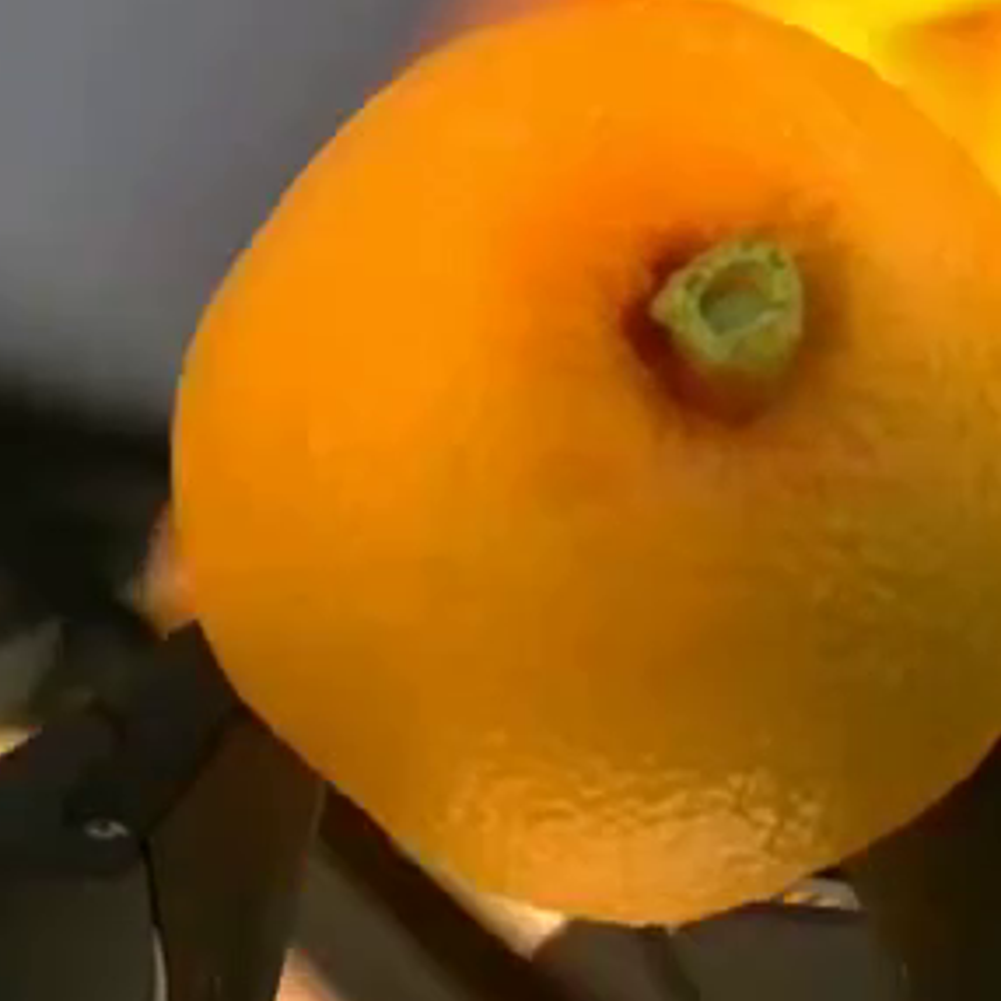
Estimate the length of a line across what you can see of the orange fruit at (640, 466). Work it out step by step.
Actual size: about 5.0 cm
Endpoints: (353, 795), (934, 131)
Size in the image = sqrt((934 - 353)^2 + (795 - 131)^2) = 882 px
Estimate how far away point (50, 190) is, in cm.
20.2
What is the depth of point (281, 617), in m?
0.064
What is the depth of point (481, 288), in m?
0.058
